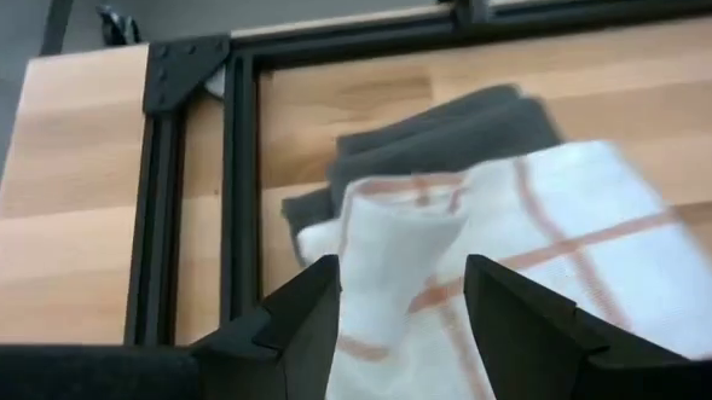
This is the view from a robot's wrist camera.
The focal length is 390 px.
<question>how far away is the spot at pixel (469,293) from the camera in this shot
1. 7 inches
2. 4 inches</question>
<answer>2</answer>
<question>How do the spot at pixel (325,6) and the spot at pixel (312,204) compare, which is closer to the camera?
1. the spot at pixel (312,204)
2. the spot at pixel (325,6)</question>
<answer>1</answer>
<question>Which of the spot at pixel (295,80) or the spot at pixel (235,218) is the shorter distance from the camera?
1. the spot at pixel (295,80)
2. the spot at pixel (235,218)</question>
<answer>2</answer>
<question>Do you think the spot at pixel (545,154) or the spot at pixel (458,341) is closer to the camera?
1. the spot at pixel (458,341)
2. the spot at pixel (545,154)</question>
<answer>1</answer>
